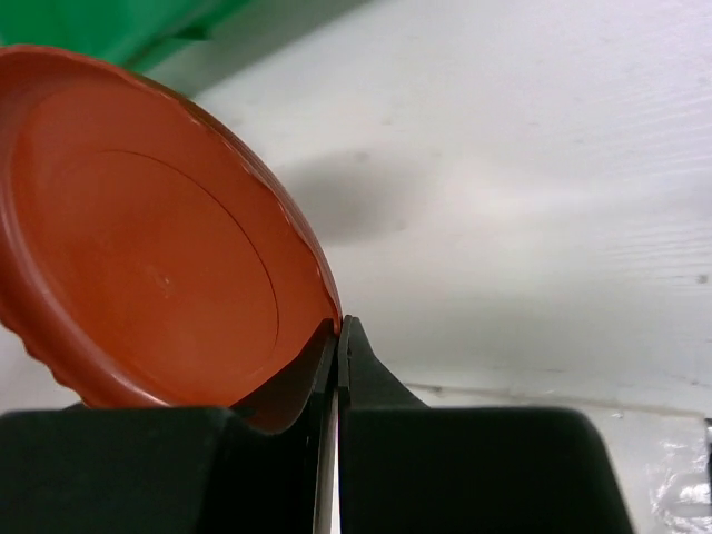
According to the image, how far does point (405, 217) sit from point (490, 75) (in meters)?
0.089

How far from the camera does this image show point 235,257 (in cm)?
15.6

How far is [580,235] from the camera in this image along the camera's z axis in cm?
21.1

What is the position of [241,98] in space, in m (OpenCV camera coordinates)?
(-0.079, -0.117, 0.297)

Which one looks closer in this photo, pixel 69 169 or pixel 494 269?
pixel 69 169

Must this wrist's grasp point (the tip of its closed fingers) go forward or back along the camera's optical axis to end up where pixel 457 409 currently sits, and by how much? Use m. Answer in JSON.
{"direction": "back", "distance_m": 0.115}

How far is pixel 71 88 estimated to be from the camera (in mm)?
137

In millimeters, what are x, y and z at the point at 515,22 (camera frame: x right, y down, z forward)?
(69, -108, 191)

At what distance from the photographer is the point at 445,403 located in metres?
0.301

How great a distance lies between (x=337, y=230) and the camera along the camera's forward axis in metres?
0.295

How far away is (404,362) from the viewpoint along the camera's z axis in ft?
1.011

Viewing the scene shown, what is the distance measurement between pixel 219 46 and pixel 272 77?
0.162ft

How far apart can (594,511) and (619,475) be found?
0.274 m

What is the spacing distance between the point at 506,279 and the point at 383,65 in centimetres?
13.3

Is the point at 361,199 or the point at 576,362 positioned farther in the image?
the point at 361,199

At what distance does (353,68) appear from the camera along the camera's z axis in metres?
0.243

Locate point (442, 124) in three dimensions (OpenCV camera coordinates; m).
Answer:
(0.043, -0.076, 0.227)

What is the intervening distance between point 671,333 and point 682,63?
0.385ft

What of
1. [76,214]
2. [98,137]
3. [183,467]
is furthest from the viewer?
[76,214]

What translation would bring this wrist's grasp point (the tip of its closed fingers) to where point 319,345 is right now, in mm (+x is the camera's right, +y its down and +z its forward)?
(-5, 0, -36)

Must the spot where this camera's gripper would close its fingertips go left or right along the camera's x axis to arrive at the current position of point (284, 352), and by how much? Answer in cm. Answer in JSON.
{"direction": "left", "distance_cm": 2.3}

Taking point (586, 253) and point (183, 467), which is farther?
point (586, 253)

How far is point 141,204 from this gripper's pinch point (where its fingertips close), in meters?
0.085

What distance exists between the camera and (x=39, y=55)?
129 mm

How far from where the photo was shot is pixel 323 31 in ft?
0.801

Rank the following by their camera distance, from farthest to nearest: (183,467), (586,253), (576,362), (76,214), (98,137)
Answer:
(576,362) > (586,253) > (76,214) > (98,137) > (183,467)

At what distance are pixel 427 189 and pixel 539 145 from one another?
63 mm
